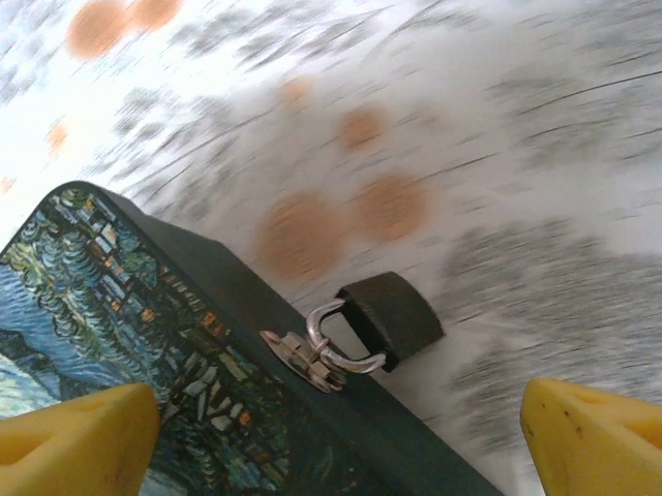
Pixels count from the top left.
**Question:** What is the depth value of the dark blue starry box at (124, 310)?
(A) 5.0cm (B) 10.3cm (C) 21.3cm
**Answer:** B

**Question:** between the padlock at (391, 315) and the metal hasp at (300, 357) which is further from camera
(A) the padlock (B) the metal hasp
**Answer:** A

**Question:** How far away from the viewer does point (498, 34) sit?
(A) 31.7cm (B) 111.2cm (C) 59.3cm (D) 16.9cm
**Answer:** D

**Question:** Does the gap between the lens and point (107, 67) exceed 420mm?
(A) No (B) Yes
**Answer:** A

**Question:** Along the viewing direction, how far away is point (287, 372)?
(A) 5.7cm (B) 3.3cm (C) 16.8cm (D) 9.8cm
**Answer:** D

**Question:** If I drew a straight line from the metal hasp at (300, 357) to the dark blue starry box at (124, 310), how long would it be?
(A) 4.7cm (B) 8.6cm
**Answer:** A

